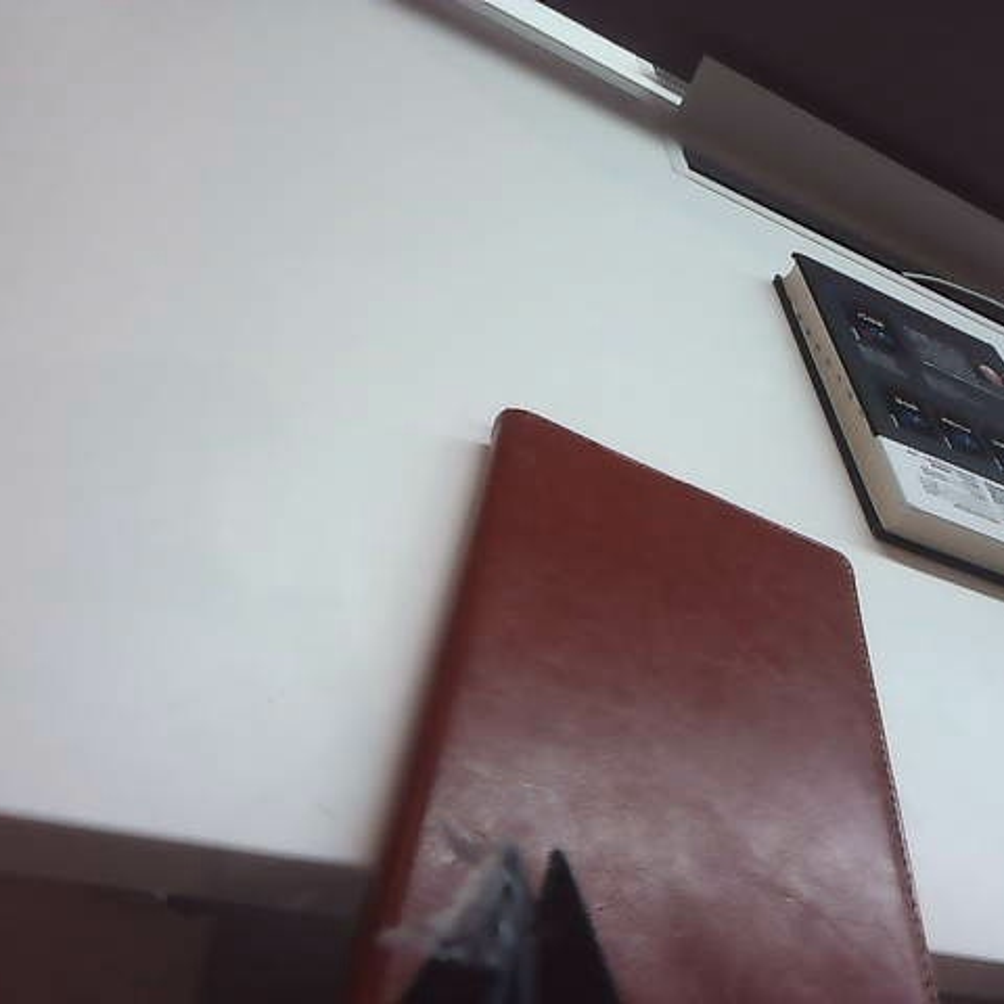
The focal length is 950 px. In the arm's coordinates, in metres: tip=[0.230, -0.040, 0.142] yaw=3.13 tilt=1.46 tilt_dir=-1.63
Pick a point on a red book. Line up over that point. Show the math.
Red book: at (655, 754)
Spot straight below the gripper: below the image
Gap right in the image ~ 0.068 m
Gap up in the image ~ 0.113 m
Image right, in the arm's axes = (cos(yaw), sin(yaw)) = (cos(3.13), sin(3.13)) = (-1.000, 0.012)
Image up, in the arm's axes = (-sin(yaw), cos(yaw)) = (-0.012, -1.000)
Move = gap right * image right + gap up * image up = 0.068 * (-1.000, 0.012) + 0.113 * (-0.012, -1.000) = (-0.069, -0.112) m
Goal = tip + move = (0.230, -0.040) + (-0.069, -0.112) = (0.161, -0.152) m
Length of the move = sqrt((-0.069)**2 + (-0.112)**2) = 0.132 m
Lined up to begin with (within 0.02 m)? 0.132 >= 0.02, so no
